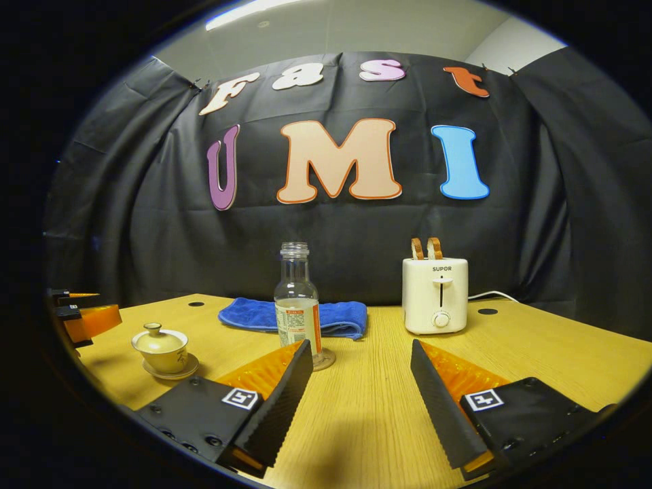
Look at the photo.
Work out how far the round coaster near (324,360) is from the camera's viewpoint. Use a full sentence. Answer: The round coaster near (324,360) lies at roughly 0.286 metres from the camera.
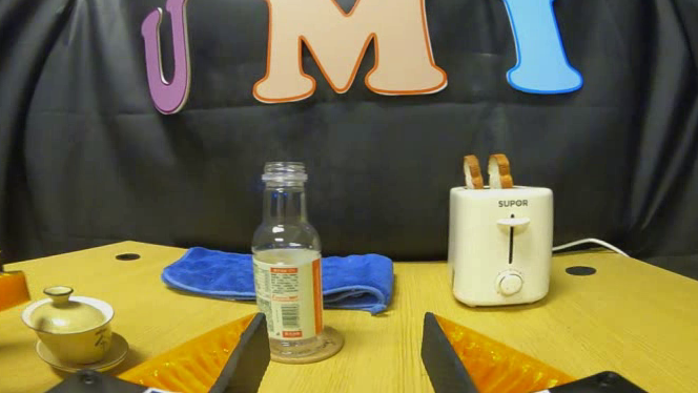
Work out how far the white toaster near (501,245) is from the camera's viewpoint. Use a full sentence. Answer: The white toaster near (501,245) lies at roughly 0.348 metres from the camera.
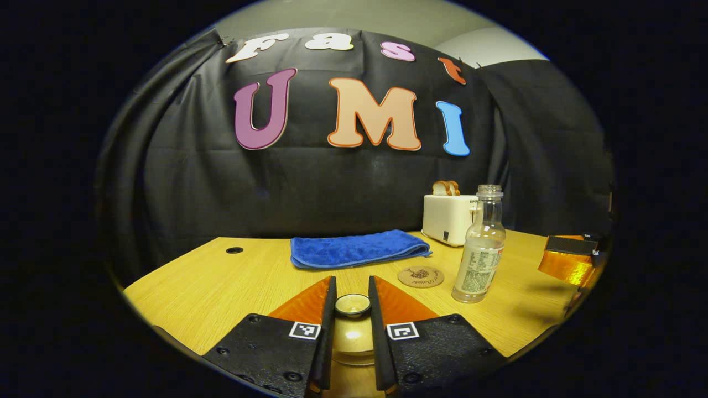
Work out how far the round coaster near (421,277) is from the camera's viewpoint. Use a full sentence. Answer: The round coaster near (421,277) lies at roughly 0.294 metres from the camera.
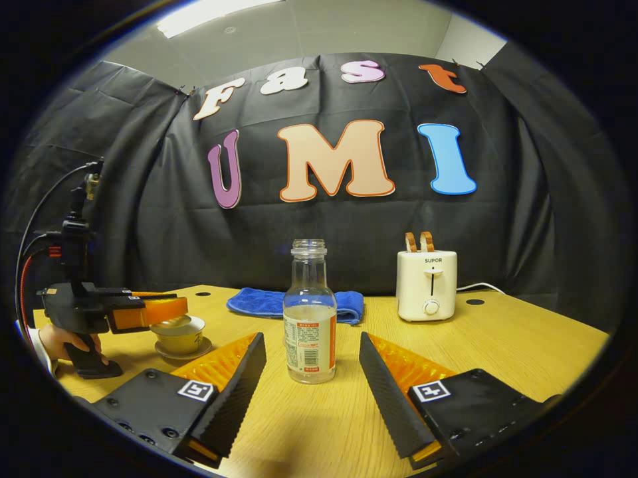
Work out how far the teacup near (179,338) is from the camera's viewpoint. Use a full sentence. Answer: The teacup near (179,338) lies at roughly 0.209 metres from the camera.
